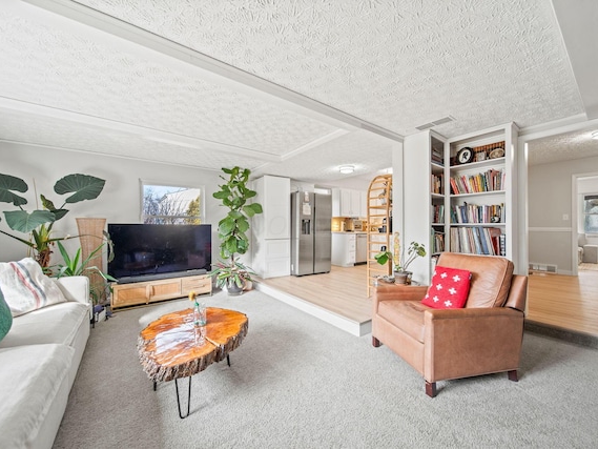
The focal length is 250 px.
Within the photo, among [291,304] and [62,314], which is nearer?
[62,314]

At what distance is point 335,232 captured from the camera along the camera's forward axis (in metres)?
6.58

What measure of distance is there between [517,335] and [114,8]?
3381 millimetres

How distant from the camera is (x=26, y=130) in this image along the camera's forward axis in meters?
2.99

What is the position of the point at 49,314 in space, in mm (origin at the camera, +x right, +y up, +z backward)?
(-2037, -739, -2001)

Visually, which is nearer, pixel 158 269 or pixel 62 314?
pixel 62 314

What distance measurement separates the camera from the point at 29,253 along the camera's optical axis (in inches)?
129

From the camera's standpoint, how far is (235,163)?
4513 millimetres

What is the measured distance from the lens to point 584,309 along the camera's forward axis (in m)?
3.00

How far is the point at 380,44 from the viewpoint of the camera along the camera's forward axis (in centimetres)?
159

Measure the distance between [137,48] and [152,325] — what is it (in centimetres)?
198

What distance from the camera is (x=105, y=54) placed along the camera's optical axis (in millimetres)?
1722

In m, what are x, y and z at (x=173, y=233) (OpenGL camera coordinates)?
(-2.07, -0.16, -4.06)

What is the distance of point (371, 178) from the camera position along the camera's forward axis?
680cm

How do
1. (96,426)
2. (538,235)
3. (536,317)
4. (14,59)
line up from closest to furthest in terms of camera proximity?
(96,426)
(14,59)
(536,317)
(538,235)

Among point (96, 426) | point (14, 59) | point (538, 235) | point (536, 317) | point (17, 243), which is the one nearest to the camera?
point (96, 426)

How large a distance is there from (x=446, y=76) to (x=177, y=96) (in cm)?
231

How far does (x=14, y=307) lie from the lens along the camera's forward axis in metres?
2.02

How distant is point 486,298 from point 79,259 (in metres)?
4.63

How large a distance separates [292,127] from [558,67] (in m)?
2.33

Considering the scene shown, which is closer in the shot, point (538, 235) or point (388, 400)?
point (388, 400)

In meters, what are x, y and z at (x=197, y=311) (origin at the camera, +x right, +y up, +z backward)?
(-0.83, -0.71, -2.01)

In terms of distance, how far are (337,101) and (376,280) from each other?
2114 mm
